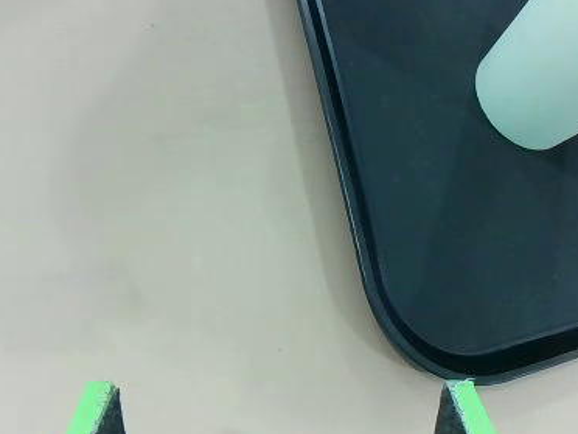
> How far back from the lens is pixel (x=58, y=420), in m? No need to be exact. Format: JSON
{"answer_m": 0.22}
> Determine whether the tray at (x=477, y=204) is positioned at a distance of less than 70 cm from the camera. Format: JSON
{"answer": true}
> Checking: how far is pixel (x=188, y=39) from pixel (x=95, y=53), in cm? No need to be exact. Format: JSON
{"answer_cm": 5}
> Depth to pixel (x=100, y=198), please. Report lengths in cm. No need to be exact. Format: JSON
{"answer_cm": 25}
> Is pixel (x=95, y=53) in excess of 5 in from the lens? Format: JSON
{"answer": true}
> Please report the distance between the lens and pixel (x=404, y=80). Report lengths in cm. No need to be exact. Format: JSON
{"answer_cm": 30}
